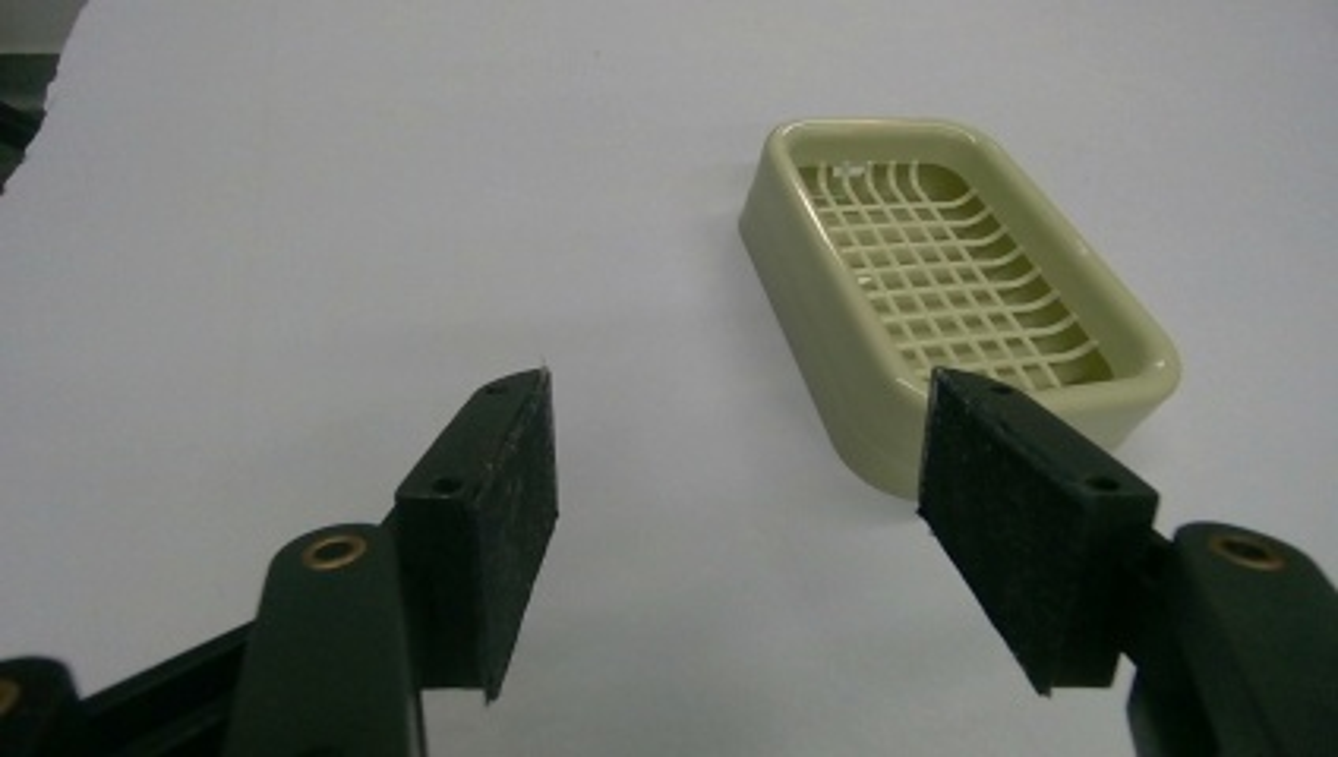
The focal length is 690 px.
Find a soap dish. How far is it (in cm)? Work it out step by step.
Position in the image: (926, 266)
Edges: (796, 353), (1073, 230)
Apparent size = sqrt((1073 - 796)^2 + (353 - 230)^2) = 303 px
Physical size ≈ 9.2 cm
Depth = focal length * physical size / apparent size = 690 * 9.2 / 303 = 21.0 cm
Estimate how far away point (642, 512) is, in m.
0.16
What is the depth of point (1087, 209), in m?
0.27
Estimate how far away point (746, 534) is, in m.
0.16
